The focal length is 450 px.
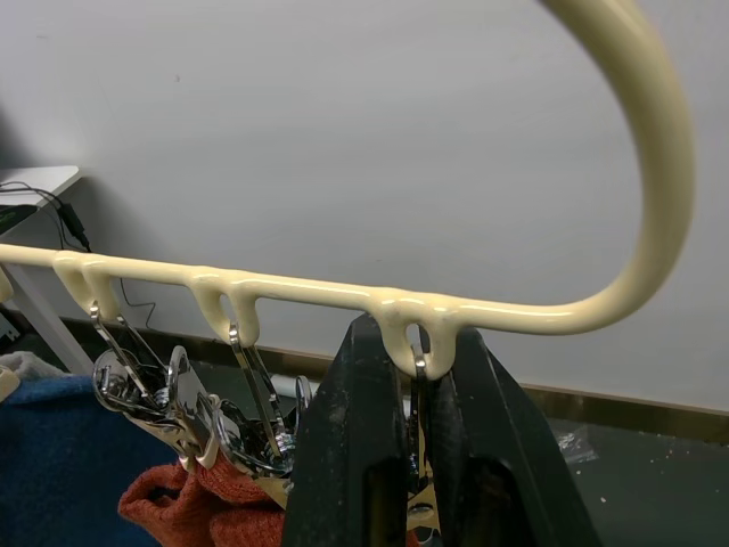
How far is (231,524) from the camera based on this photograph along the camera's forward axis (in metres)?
0.121

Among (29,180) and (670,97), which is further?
(29,180)

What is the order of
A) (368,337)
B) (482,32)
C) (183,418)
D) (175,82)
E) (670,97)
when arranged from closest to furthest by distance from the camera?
1. (670,97)
2. (368,337)
3. (183,418)
4. (482,32)
5. (175,82)

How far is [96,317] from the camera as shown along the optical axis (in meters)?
0.095

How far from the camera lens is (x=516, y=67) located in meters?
0.606

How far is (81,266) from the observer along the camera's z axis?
0.297 feet

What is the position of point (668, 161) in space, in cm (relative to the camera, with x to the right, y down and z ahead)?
(3.8, -1.3, 5.5)

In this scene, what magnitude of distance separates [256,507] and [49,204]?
0.966 m

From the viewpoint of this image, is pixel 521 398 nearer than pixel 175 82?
Yes

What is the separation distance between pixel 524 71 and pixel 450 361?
639mm

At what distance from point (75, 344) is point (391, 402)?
1.121m

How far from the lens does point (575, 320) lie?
0.066 meters

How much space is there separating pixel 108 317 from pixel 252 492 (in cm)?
5.4

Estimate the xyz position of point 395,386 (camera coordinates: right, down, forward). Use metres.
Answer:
(0.005, 0.018, 0.069)

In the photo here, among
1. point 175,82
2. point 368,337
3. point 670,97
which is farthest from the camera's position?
point 175,82

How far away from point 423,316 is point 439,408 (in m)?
0.015

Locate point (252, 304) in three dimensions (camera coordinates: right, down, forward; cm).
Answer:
(-2.1, 0.7, 8.4)

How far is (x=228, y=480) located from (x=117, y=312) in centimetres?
4.9

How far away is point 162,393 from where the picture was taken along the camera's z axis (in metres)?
0.105

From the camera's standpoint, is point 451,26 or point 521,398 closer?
point 521,398

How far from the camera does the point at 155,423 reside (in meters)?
0.107

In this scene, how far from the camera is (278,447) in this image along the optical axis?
102 mm

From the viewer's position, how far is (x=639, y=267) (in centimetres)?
6.3
